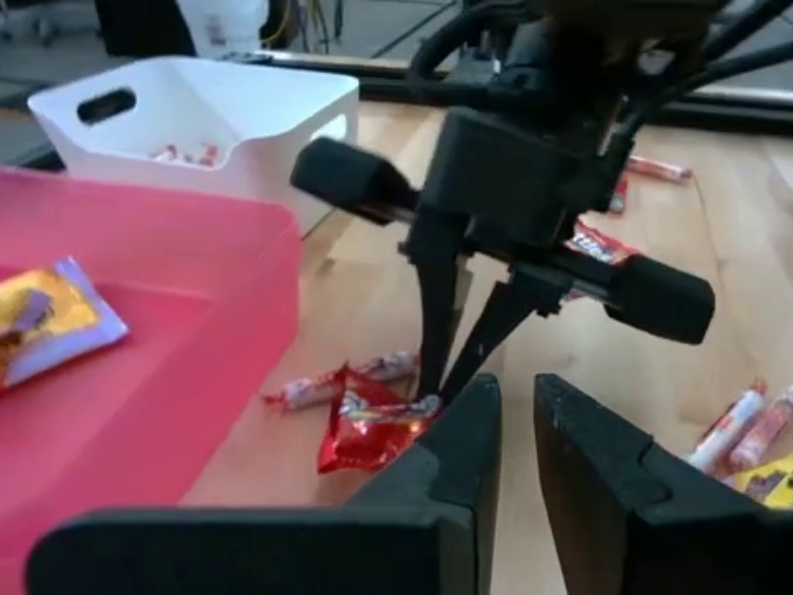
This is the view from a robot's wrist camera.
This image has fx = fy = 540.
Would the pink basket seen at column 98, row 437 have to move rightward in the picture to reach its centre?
Yes
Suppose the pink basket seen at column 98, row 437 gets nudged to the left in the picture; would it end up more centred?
No
